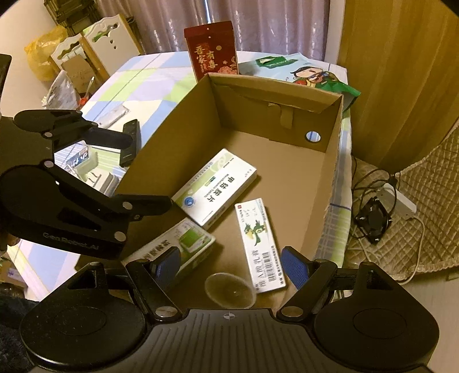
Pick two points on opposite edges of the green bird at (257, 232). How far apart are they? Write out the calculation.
Actual size ~ 2.9 cm
Opposite edges: (255, 245), (260, 224)
Size in the image = sqrt((260 - 255)**2 + (245 - 224)**2) = 22 px
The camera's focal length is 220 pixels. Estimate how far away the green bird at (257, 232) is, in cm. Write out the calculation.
Distance = focal length * actual size / size in the image = 220 * 2.9 / 22 = 29.0 cm
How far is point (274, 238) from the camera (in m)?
0.294
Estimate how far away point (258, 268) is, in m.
0.252
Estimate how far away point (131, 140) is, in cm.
19.7
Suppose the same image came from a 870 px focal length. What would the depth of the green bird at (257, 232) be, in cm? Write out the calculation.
Distance = focal length * actual size / size in the image = 870 * 2.9 / 22 = 114.7 cm
